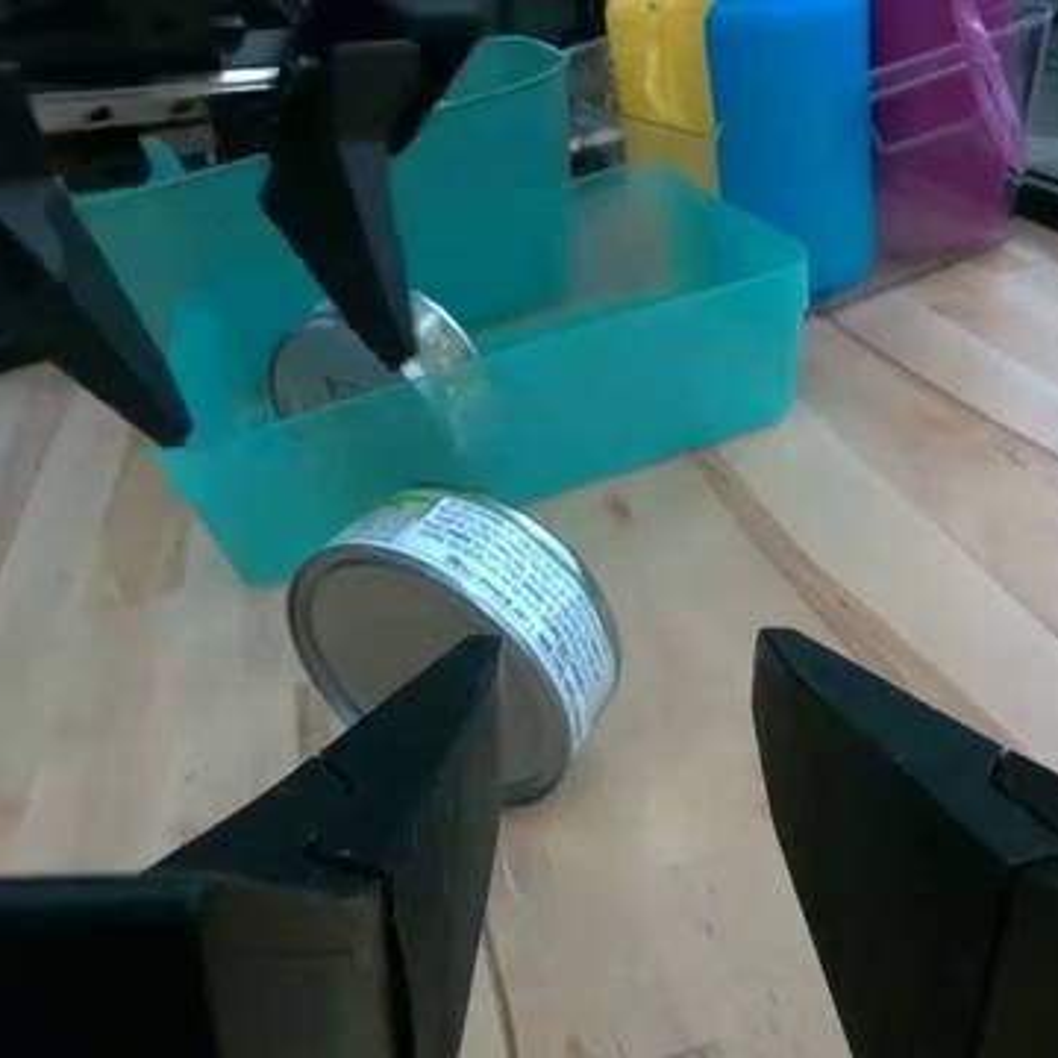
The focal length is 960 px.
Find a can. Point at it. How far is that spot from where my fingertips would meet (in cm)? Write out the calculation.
Where the fingertips would meet: pixel (647, 688), depth ≈ 10.9 cm
Can: pixel (448, 568), depth ≈ 21.9 cm
Ahead = object depth - fingertip depth = 21.9 - 10.9 = 11.0 cm
Right of the fingertips ≈ -3.5 cm
Down from the fingertips ≈ -0.9 cm
Total distance = sqrt(ahead^2 + right^2 + down^2) = sqrt(11.0^2 + (-3.5)^2 + (-0.9)^2) = 11.6 cm
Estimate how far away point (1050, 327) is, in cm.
41.1
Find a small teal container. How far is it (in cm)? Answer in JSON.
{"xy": [662, 310], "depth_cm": 33.8}
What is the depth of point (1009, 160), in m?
0.453
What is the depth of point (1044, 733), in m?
0.245
